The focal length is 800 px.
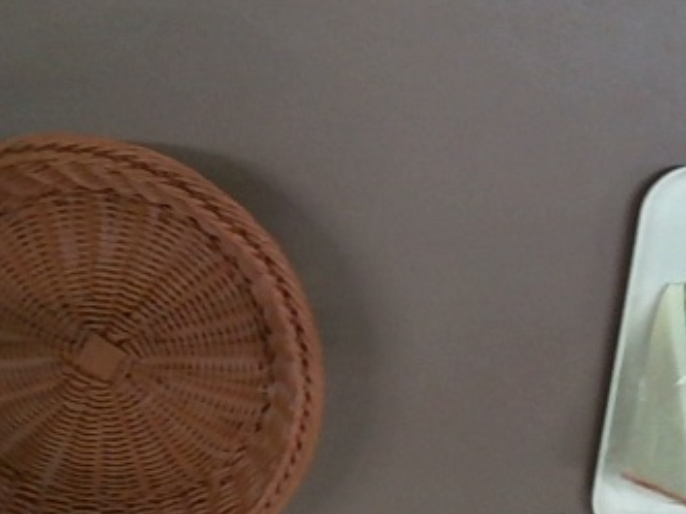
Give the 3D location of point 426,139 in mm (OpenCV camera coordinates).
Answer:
(53, -73, 498)

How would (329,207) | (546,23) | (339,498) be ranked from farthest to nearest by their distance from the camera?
(339,498) > (329,207) > (546,23)

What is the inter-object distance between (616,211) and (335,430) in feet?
0.780

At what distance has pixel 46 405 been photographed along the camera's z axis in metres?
0.542

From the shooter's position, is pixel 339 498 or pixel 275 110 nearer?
pixel 275 110

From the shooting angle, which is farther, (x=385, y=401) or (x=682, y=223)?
(x=385, y=401)

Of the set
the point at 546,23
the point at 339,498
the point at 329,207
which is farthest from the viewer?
the point at 339,498

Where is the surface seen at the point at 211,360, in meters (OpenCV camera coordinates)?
(-0.084, 0.067, 0.524)

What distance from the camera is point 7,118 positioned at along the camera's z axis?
512 mm

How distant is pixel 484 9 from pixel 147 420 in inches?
13.35

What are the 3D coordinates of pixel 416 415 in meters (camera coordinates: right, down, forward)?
(0.050, 0.109, 0.544)

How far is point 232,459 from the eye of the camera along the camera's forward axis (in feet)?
1.765

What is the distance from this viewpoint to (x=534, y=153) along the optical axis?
496mm

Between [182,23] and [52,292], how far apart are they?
7.40 inches

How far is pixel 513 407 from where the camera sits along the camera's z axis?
0.539 meters

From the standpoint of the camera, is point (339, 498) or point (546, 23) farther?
point (339, 498)

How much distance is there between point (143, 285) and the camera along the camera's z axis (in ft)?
1.688

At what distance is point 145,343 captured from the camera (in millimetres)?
523

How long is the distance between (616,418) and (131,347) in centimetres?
32.6

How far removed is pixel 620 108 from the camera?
1.594 feet

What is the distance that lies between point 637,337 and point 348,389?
0.196 metres

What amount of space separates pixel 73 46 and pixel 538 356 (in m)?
0.354

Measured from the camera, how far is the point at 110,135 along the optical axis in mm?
510
